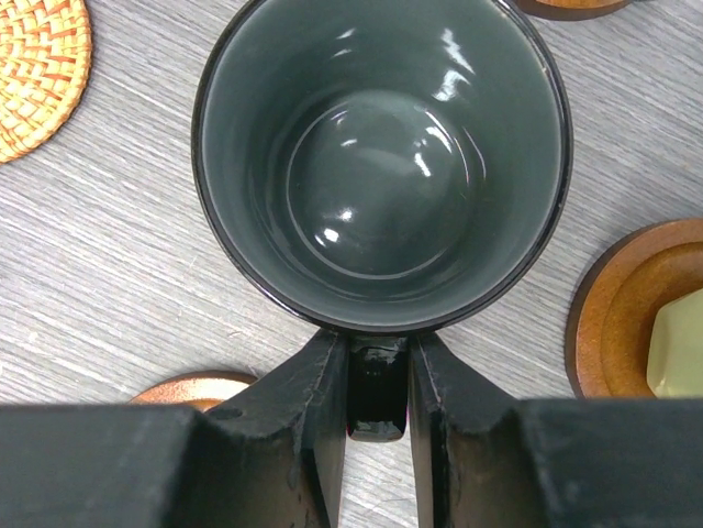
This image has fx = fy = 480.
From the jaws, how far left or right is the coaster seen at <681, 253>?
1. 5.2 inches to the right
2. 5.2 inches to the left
1
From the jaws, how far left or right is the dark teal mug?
0.1 inches to the right
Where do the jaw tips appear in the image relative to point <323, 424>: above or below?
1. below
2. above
2
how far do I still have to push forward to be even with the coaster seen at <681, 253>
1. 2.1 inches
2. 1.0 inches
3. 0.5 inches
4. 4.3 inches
1
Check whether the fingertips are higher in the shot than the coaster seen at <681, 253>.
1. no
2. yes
1
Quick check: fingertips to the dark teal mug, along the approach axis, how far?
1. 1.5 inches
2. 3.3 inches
1
